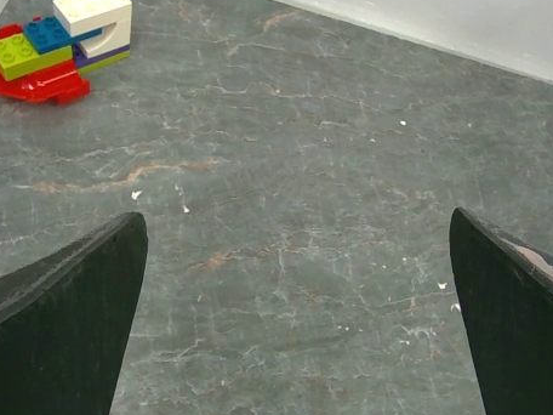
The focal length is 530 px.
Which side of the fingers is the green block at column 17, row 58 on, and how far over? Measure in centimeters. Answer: 25.4 centimeters left
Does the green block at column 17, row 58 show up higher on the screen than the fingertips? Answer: yes
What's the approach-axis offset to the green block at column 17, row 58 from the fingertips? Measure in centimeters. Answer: roughly 29.0 centimeters
